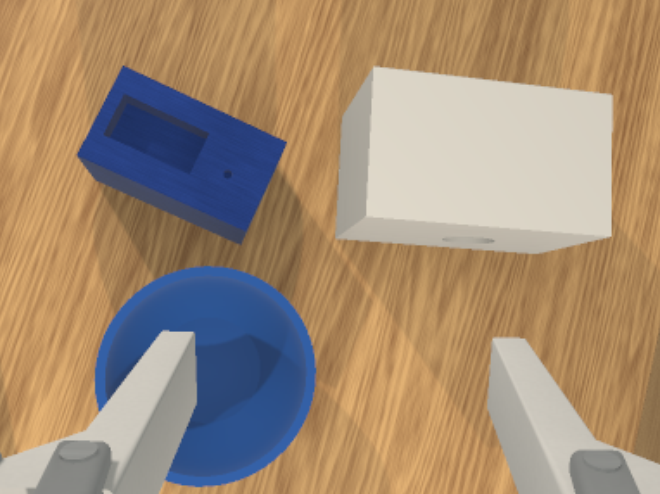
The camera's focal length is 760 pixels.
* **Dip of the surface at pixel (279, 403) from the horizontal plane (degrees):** 65
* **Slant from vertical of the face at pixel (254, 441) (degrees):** 22
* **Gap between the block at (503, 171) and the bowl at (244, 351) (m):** 0.049
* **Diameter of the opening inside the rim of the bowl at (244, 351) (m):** 0.093
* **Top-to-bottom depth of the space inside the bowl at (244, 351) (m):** 0.044
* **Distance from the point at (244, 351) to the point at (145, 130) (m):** 0.126
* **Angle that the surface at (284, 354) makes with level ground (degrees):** 64
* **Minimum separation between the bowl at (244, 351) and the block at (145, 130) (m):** 0.018
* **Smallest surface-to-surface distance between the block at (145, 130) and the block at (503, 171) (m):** 0.036
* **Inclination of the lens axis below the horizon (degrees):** 79
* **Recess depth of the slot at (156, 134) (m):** 0.015
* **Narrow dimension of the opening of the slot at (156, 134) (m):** 0.022
